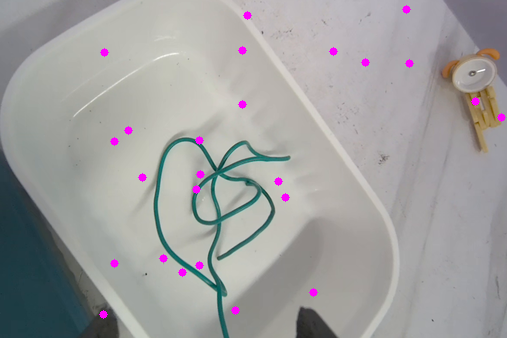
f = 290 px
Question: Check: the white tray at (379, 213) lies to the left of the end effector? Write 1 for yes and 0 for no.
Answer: 0

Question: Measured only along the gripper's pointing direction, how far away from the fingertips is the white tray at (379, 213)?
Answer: Around 3.8in.

